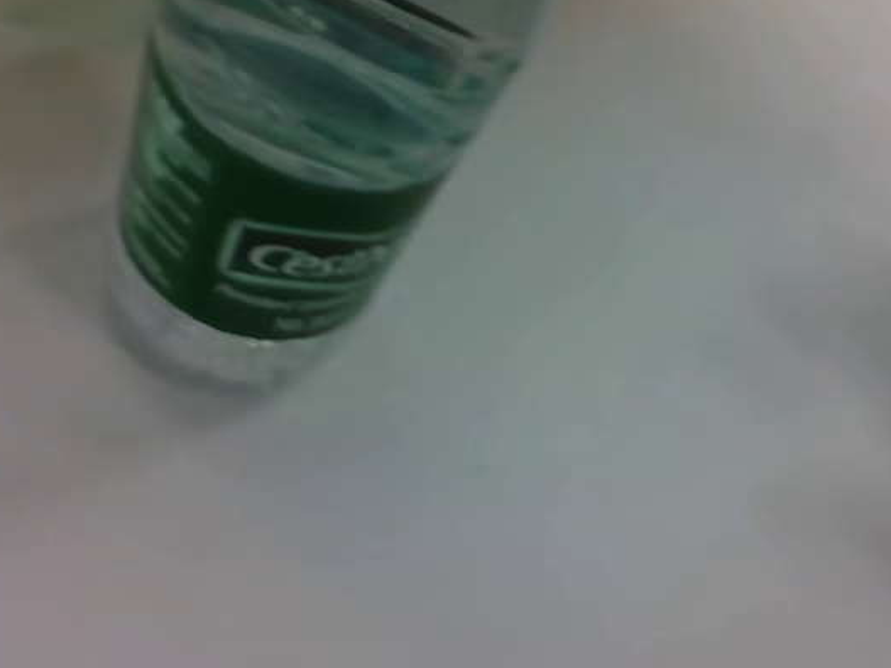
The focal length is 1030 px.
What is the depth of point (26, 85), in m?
0.257
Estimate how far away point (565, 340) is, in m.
0.270
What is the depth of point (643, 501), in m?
0.252
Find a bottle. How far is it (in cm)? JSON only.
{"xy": [350, 0], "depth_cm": 14.2}
